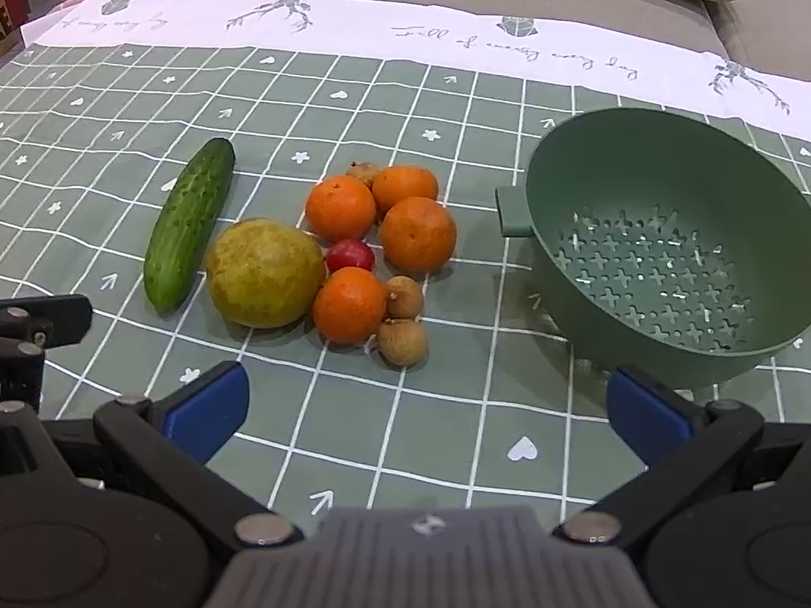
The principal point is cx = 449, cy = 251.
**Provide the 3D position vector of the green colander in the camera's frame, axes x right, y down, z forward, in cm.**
17.7, 1.7, 37.0

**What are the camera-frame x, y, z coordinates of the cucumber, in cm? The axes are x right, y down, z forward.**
-15.8, -0.6, 33.3

